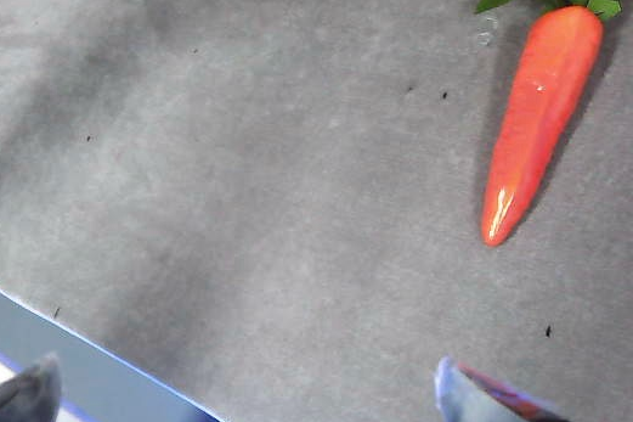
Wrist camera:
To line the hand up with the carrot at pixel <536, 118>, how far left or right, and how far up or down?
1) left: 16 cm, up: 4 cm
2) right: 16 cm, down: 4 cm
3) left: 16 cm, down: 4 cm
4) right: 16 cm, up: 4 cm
4
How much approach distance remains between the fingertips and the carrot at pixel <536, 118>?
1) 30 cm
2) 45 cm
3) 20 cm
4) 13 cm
3
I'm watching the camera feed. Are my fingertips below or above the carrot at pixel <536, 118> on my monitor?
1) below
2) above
1
